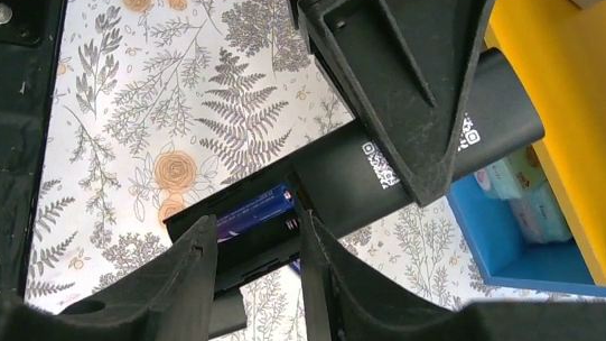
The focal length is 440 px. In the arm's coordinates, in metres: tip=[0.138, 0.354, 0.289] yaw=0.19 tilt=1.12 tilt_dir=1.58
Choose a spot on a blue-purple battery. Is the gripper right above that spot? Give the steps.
Blue-purple battery: pixel (273, 202)
Going straight down, the gripper lands at: (233, 230)
Offset right in the picture ~ 0.013 m
Offset up in the picture ~ 0.011 m
Picture right, in the arm's axes = (cos(yaw), sin(yaw)) = (cos(0.19), sin(0.19)) = (0.982, 0.189)
Picture up, in the arm's axes = (-sin(yaw), cos(yaw)) = (-0.189, 0.982)
Move = offset right * picture right + offset up * picture up = 0.013 * (0.982, 0.189) + 0.011 * (-0.189, 0.982) = (0.011, 0.013) m
Target = tip + move = (0.138, 0.354) + (0.011, 0.013) = (0.149, 0.367) m
Length of the move = sqrt(0.011**2 + 0.013**2) = 0.017 m
Lined up (within 0.02 m)? 0.017 < 0.02, so yes
